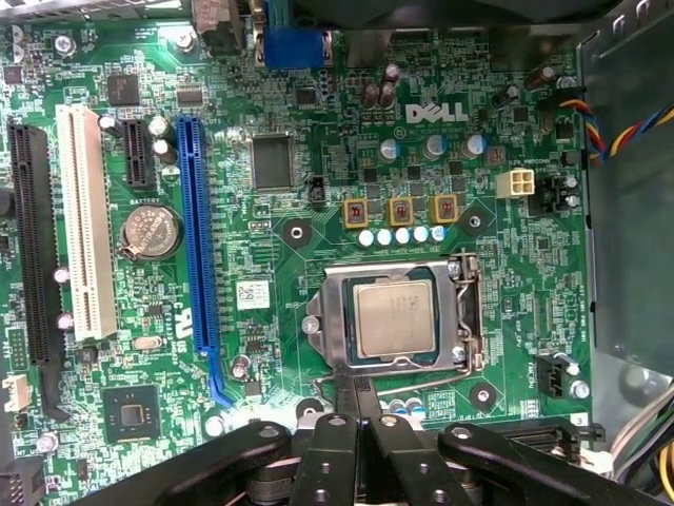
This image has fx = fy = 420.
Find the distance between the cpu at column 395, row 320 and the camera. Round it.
~17 cm

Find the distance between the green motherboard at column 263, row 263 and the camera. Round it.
~17 cm

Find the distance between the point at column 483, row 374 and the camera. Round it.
~18 cm

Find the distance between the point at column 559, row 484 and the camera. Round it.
~8 cm

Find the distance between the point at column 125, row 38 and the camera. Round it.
~16 cm

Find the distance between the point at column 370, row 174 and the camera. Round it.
~17 cm

